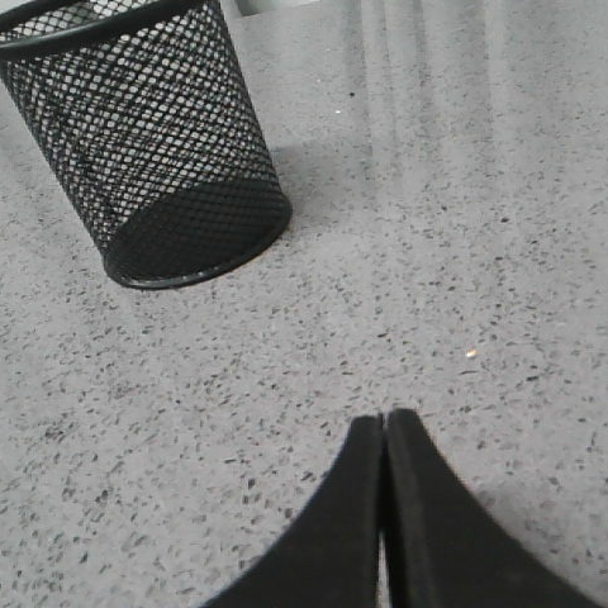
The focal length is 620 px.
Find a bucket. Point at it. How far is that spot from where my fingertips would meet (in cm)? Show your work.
Where the fingertips would meet: at (391, 458), depth ≈ 11.7 cm
Bucket: at (150, 145), depth ≈ 22.0 cm
Ahead = object depth - fingertip depth = 22.0 - 11.7 = 10.3 cm
Right of the fingertips ≈ -8.4 cm
Down from the fingertips ≈ -8.3 cm
Distance = √(ahead² + right² + down²) = √(10.3² + (-8.4)² + (-8.3)²) = 15.7 cm
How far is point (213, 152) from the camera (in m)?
0.232
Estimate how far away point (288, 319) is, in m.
0.214
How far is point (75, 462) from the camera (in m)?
0.179
